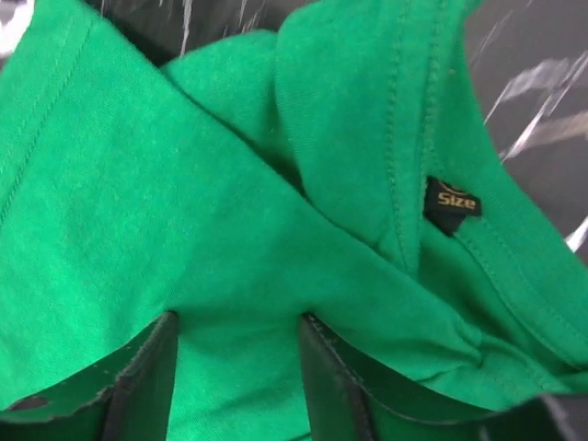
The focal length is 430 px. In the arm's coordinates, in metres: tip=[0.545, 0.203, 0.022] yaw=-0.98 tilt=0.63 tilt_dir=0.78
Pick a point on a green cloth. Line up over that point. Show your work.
Green cloth: at (235, 188)
Spot straight below the gripper: (236, 323)
Error right in the picture ≈ 0.002 m
Error up in the picture ≈ 0.047 m
Picture right, in the arm's axes = (cos(yaw), sin(yaw)) = (cos(-0.98), sin(-0.98)) = (0.557, -0.830)
Picture up, in the arm's axes = (-sin(yaw), cos(yaw)) = (0.830, 0.557)
Move = error right * picture right + error up * picture up = 0.002 * (0.557, -0.830) + 0.047 * (0.830, 0.557) = (0.040, 0.025) m
Target = tip + move = (0.545, 0.203) + (0.040, 0.025) = (0.585, 0.228) m
Length of the move = sqrt(0.040^2 + 0.025^2) = 0.047 m
Already lined up (within 0.02 m)? 0.047 >= 0.02, so no
